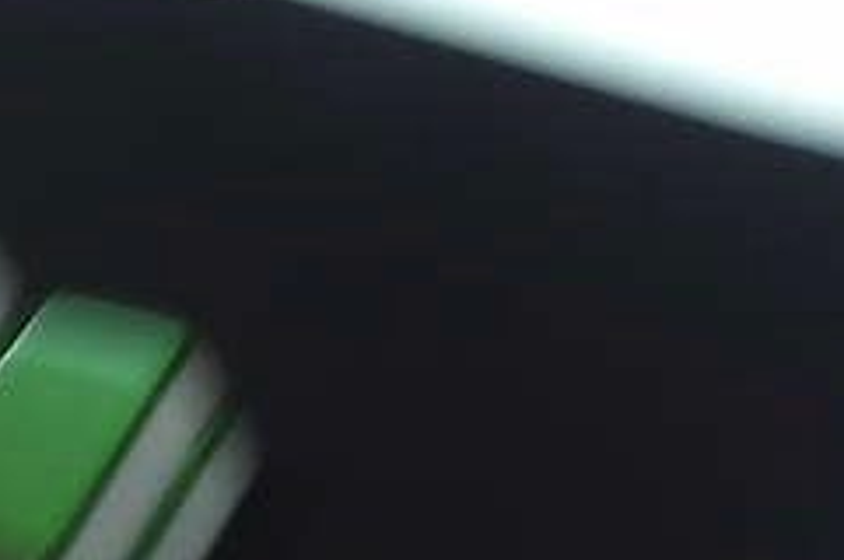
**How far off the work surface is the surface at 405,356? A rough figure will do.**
It's 0 mm up.

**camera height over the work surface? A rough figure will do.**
It's 269 mm up.

